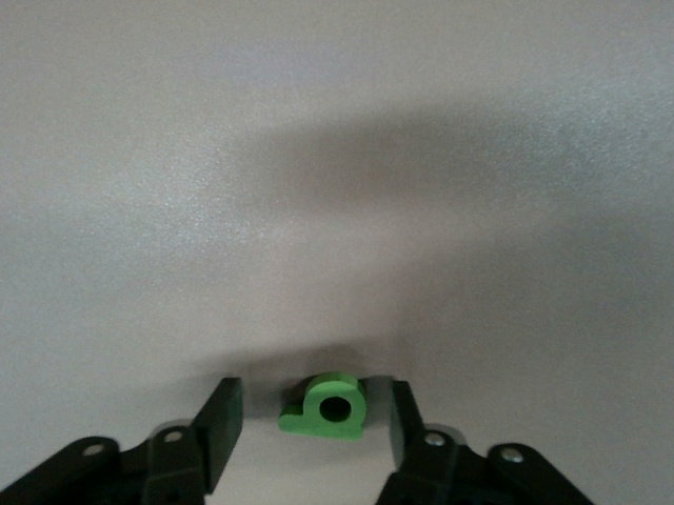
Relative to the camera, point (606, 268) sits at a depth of 14.9 cm.
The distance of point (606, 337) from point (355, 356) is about 9.5 cm.
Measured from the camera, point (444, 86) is 13.8 cm away.
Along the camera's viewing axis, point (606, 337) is 15.3 cm out.
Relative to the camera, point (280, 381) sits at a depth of 15.8 cm.
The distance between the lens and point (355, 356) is 15.6 cm.
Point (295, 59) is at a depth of 13.7 cm.
